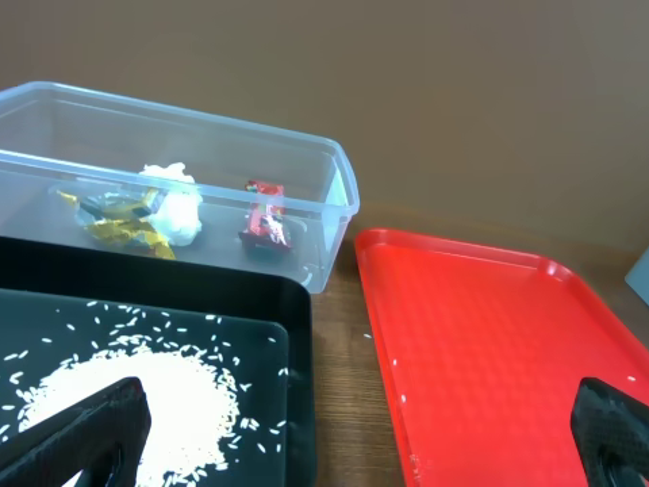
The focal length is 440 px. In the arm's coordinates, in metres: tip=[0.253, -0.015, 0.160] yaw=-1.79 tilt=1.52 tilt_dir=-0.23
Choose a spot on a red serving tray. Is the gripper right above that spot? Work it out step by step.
Red serving tray: at (496, 329)
Going straight down, the gripper lands: below the image
Error right in the image ≈ 0.180 m
Error up in the image ≈ 0.276 m
Image right, in the arm's axes = (cos(yaw), sin(yaw)) = (cos(-1.79), sin(-1.79)) = (-0.217, -0.976)
Image up, in the arm's axes = (-sin(yaw), cos(yaw)) = (0.976, -0.217)
Move = error right * image right + error up * image up = 0.180 * (-0.217, -0.976) + 0.276 * (0.976, -0.217) = (0.230, -0.236) m
Target = tip + move = (0.253, -0.015) + (0.230, -0.236) = (0.483, -0.251) m
Length of the move = sqrt(0.230^2 + (-0.236)^2) = 0.330 m
Lined up (within 0.02 m)? 0.330 >= 0.02, so no
